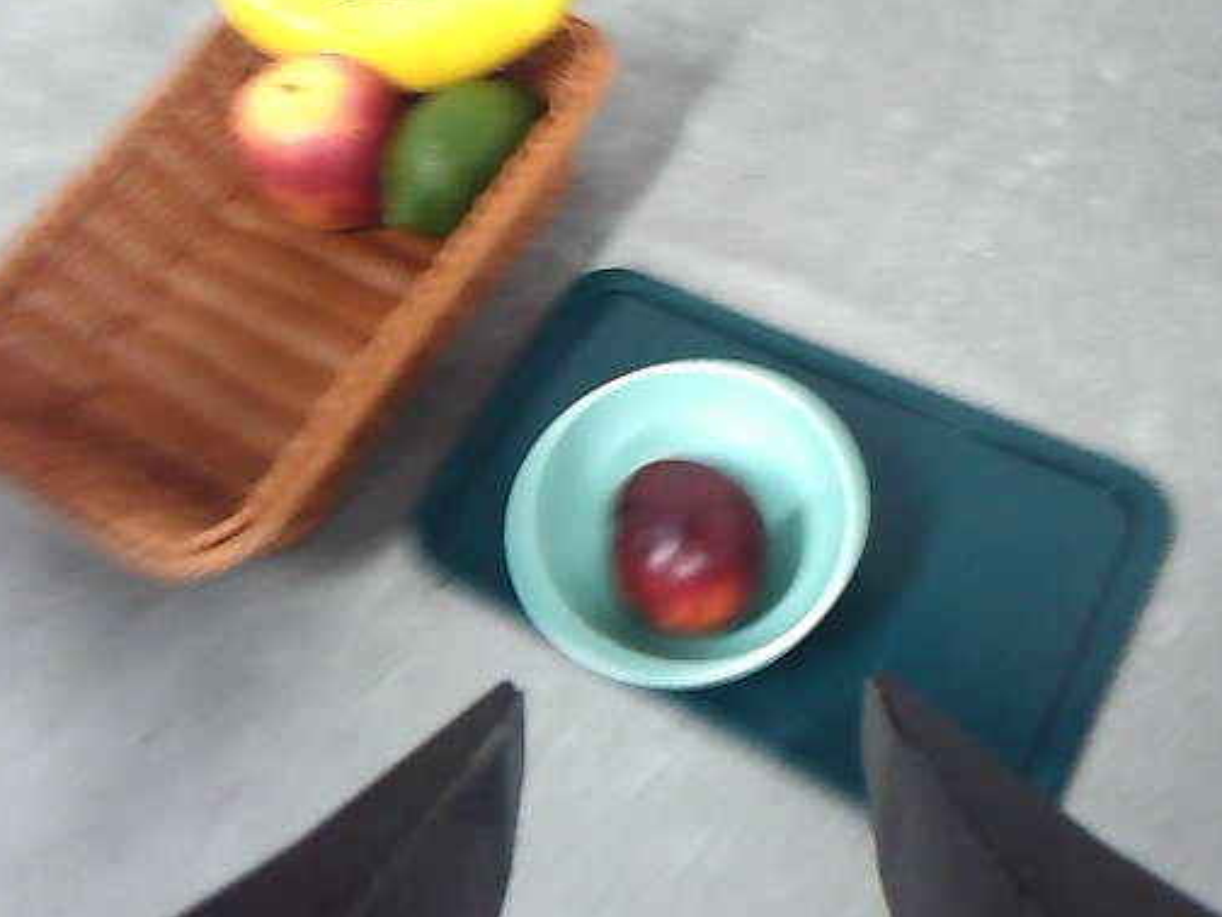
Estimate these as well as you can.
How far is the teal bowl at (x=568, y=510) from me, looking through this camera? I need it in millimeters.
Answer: 406 mm
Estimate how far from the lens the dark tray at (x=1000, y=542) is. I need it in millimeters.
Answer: 412 mm
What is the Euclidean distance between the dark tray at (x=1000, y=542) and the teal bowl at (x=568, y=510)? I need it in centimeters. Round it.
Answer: 16 cm
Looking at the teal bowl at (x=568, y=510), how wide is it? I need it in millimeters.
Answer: 126 mm
